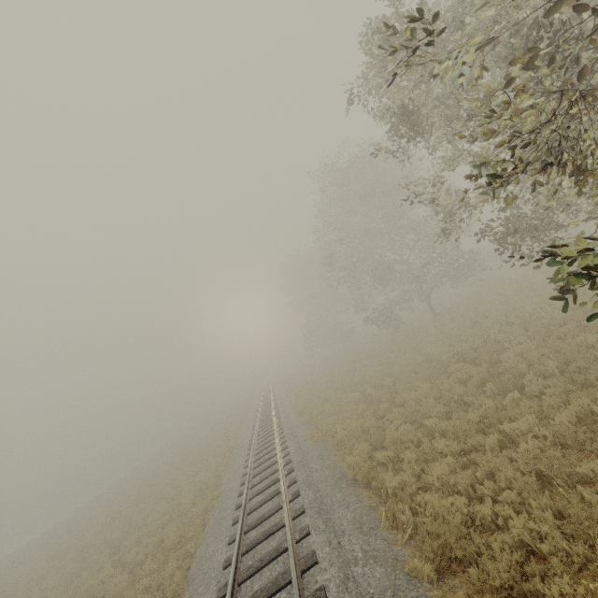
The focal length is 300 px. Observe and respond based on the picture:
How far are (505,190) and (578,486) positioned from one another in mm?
5568

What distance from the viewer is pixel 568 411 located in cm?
664

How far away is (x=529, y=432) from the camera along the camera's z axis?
7066 mm

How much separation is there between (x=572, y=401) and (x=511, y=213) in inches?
256

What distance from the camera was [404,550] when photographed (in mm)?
5711

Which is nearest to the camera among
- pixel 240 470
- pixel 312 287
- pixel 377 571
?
pixel 377 571

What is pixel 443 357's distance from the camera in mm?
15211

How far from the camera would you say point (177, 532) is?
12.4 metres

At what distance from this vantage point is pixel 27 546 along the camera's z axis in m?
34.6

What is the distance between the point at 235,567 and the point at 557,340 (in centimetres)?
1201

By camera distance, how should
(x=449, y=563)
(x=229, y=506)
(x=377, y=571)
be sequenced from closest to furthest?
(x=449, y=563), (x=377, y=571), (x=229, y=506)

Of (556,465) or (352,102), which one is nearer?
(556,465)

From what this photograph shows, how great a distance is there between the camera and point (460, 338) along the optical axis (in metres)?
17.7

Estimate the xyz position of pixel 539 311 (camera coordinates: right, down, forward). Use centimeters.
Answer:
(1072, 56, 1333)

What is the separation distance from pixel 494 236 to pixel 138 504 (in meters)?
27.5

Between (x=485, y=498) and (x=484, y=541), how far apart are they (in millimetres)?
1057

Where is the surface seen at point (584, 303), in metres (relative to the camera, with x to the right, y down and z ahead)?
(2.67, 0.04, 2.79)

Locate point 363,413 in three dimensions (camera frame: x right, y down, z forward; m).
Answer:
(3.11, 5.55, 14.51)

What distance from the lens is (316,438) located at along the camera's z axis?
1422cm

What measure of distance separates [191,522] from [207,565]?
5253 millimetres

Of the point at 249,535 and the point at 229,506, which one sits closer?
the point at 249,535

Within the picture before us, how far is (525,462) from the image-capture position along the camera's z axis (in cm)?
629
